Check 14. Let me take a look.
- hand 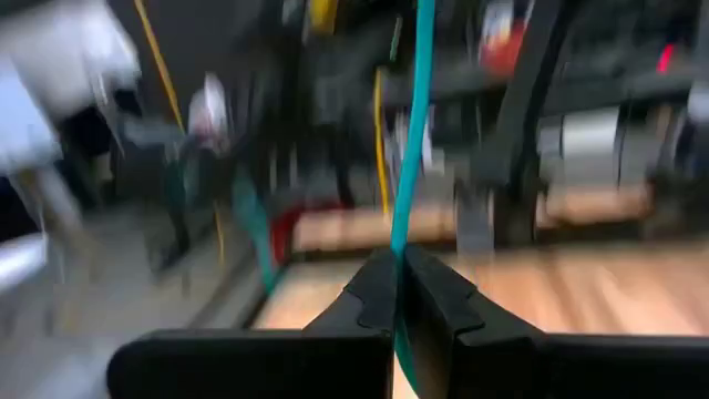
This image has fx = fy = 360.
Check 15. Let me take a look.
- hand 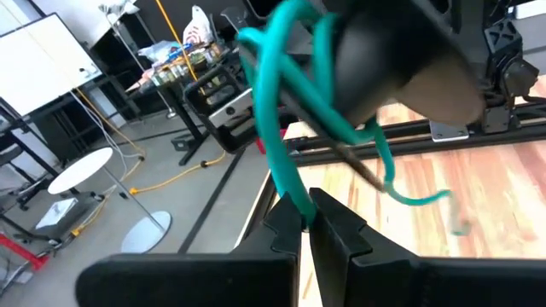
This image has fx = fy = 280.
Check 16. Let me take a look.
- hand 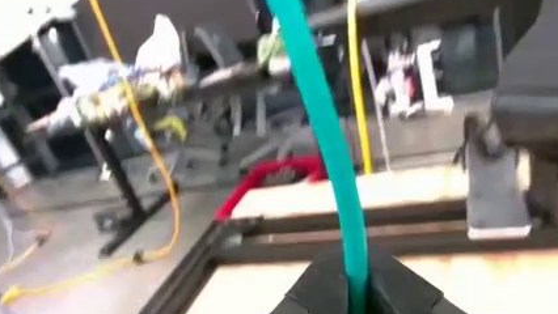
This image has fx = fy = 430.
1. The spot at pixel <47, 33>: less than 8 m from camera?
yep
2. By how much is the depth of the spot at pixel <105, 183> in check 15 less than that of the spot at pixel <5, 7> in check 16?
0.72 m
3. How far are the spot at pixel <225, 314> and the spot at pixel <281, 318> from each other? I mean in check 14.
1.65 m
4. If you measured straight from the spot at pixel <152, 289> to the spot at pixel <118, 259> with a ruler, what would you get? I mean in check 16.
0.51 m
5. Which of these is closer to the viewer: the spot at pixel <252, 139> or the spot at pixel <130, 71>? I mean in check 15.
the spot at pixel <252, 139>
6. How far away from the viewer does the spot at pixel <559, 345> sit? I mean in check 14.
0.03 m
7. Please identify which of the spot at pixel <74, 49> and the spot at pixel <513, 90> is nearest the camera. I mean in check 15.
the spot at pixel <513, 90>
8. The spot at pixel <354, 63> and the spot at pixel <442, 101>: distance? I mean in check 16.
2.37 m
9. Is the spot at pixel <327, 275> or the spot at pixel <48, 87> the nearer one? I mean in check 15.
the spot at pixel <327, 275>
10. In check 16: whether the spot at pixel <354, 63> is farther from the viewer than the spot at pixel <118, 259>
nope
